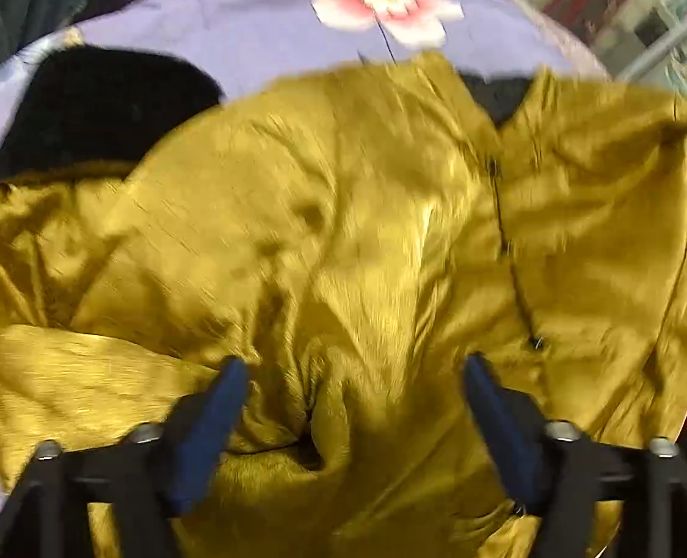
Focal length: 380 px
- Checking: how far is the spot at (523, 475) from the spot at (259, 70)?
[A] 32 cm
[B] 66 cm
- A
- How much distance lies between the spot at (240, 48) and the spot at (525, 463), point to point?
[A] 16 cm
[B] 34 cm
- B
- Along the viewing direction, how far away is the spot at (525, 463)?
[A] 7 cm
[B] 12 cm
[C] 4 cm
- A
